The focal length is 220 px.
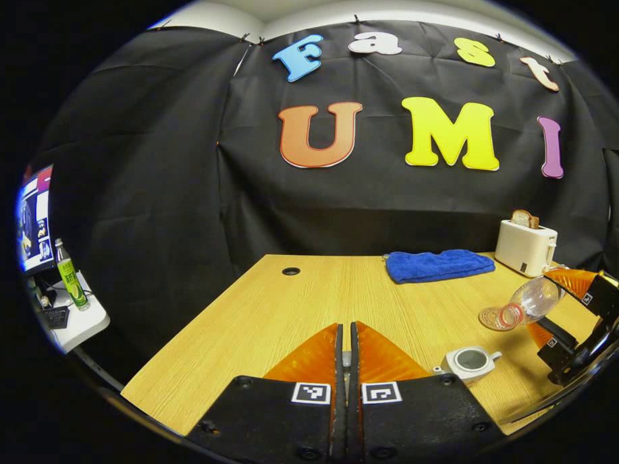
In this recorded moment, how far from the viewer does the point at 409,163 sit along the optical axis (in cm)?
61.5

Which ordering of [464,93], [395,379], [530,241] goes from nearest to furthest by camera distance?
1. [395,379]
2. [530,241]
3. [464,93]

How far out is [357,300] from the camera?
0.446 metres

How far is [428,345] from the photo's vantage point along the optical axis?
0.266m

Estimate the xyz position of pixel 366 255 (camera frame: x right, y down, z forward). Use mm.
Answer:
(197, 92, 723)

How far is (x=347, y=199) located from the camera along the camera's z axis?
68.8 centimetres

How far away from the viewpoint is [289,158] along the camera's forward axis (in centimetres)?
72.6

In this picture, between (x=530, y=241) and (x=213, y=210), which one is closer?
(x=530, y=241)

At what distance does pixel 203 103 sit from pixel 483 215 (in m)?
1.145

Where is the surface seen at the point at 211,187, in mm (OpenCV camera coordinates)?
(-383, -193, 758)

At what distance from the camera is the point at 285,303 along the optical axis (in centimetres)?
44.8

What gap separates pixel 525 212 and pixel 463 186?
24.3 cm

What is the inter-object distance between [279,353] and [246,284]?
0.292 m

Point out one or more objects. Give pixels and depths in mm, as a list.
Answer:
- open teapot [470,362]: 159 mm
- coaster [491,320]: 273 mm
- worktop [298,307]: 430 mm

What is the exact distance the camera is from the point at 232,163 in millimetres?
771

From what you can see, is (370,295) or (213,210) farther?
(213,210)

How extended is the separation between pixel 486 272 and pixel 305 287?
53.6 centimetres

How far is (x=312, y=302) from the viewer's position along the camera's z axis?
0.452 metres
